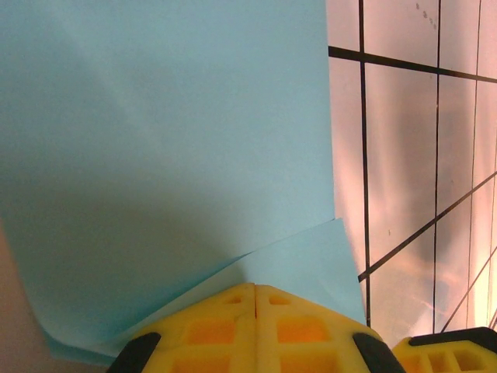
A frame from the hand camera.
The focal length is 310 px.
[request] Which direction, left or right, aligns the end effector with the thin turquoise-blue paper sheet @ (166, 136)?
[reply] Looks like left.
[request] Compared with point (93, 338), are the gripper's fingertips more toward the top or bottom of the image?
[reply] The gripper's fingertips are closer to the top edge than point (93, 338).
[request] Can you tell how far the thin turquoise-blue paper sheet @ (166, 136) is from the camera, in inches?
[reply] 2.9 inches, roughly.
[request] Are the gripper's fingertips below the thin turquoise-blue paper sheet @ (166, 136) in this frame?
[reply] Yes.
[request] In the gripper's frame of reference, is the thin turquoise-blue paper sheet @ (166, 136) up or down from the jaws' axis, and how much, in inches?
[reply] 2.0 inches up.
